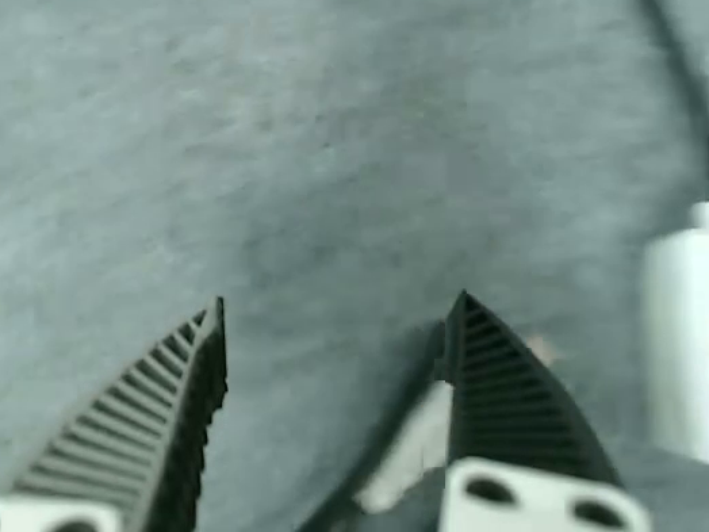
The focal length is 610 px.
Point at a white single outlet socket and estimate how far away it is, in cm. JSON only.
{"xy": [686, 343], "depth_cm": 13.0}
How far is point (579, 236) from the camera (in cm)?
15.7
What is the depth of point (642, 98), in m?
0.164
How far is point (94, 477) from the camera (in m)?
0.080
